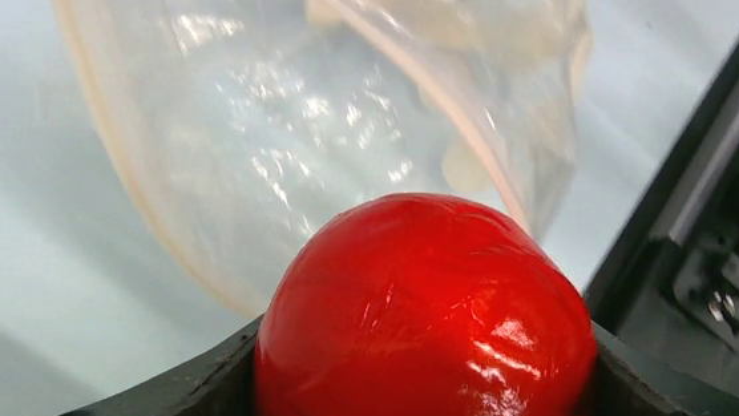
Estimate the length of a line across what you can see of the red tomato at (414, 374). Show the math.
Actual size ≈ 6.7 cm
Edges: (255, 351), (586, 399)
Size in the image = √((586 - 255)² + (399 - 351)²) = 334 px
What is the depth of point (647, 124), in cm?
32.6
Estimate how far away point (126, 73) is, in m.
0.237
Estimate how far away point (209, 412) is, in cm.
8.8
